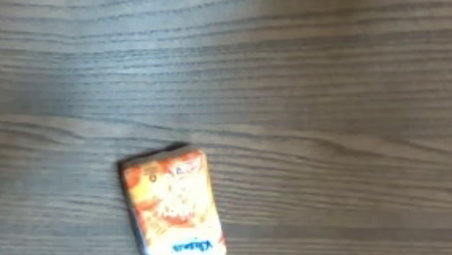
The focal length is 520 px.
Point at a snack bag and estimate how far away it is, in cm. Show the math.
Location: (166, 177)
Edges: (134, 219), (213, 200)
Apparent size = sqrt((213 - 134)**2 + (219 - 200)**2) = 81 px
Physical size ~ 5.2 cm
Depth = focal length * physical size / apparent size = 520 * 5.2 / 81 = 33.4 cm
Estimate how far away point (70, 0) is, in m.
0.324
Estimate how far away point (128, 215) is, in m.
0.355
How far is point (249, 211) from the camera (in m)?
0.377
